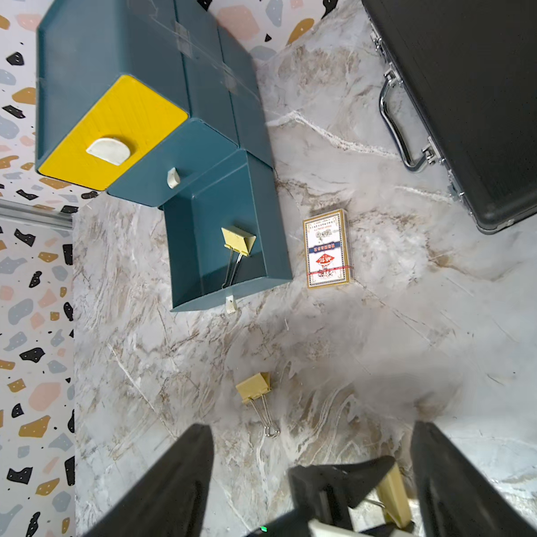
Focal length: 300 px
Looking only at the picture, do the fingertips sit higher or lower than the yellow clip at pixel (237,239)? lower
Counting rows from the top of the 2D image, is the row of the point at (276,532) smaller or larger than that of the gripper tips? larger
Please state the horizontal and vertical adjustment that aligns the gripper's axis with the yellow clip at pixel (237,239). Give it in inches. 4.7 to the left, 3.2 down
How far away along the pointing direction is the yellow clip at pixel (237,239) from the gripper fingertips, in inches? 14.2
